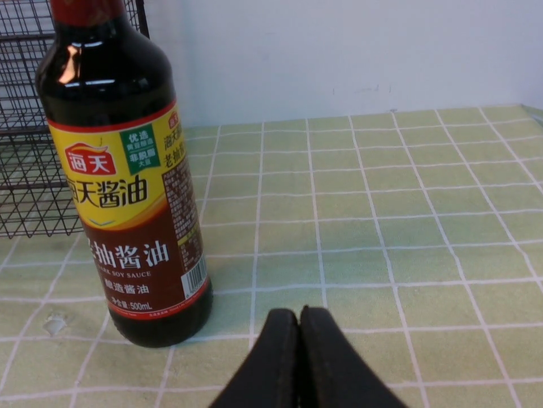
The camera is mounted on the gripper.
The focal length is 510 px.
### Say the depth of point column 371, row 386.
1: 7 cm 2: 15 cm
1

### Is the separation between point column 421, row 83 and the camera under 120 cm?
1: No 2: Yes
2

### Which lies at a shorter distance from the camera: point column 242, row 34 or point column 369, row 216?
1: point column 369, row 216 2: point column 242, row 34
1

### In this image, which is closer: point column 107, row 251 or point column 31, row 194?
1: point column 107, row 251 2: point column 31, row 194
1

### Give me the range from the camera to point column 451, row 26.
1: 54 cm 2: 142 cm 3: 33 cm 4: 87 cm
1

### How far apart, point to point, are point column 371, row 386 and point column 242, row 34?
1: 25 cm 2: 51 cm
2

